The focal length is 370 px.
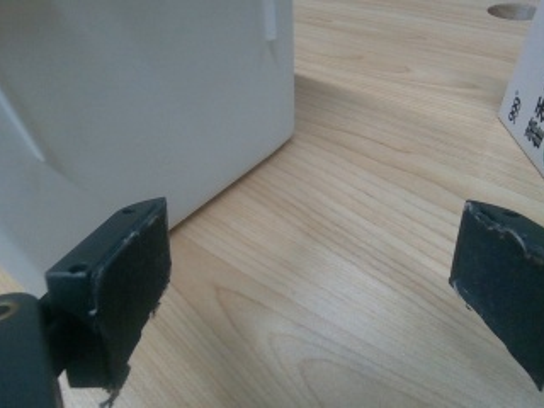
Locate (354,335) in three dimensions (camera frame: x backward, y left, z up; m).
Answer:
(-0.133, -0.030, -0.048)

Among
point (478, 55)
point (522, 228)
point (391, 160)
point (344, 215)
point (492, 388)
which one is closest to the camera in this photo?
point (522, 228)

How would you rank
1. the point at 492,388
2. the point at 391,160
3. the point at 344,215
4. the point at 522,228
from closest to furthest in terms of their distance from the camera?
1. the point at 522,228
2. the point at 492,388
3. the point at 344,215
4. the point at 391,160

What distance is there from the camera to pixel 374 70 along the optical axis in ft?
0.93

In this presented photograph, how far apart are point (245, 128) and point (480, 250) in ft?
0.40

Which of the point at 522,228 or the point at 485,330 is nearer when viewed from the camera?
the point at 522,228

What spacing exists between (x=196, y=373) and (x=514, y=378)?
105 mm

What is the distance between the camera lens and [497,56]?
284 millimetres

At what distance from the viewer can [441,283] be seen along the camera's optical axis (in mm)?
146

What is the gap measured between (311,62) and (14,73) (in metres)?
0.24

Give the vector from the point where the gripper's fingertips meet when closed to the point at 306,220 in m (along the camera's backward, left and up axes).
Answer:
(-0.063, -0.007, -0.001)

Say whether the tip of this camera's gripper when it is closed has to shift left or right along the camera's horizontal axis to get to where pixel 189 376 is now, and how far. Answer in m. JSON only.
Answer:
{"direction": "left", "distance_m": 0.038}

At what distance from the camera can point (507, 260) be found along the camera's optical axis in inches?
3.01

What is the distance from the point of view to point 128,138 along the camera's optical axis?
0.13 meters

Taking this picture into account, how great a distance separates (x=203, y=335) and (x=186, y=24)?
4.41 inches

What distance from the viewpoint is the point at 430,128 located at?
8.73 inches

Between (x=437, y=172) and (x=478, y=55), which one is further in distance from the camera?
(x=478, y=55)

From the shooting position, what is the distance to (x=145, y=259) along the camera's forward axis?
0.08 m

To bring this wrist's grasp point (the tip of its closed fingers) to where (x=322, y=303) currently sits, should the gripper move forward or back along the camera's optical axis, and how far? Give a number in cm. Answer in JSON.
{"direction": "forward", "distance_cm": 3.1}

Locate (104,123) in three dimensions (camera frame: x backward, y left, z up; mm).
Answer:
(-120, 54, 26)

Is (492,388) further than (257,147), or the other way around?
(257,147)

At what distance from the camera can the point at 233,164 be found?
0.18m

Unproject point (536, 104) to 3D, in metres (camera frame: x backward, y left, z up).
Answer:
(-0.185, -0.134, 0.051)

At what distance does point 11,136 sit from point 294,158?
5.45 inches

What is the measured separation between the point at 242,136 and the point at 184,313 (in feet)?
0.28

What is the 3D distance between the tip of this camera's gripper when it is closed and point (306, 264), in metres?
0.05

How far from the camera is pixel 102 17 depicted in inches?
4.16
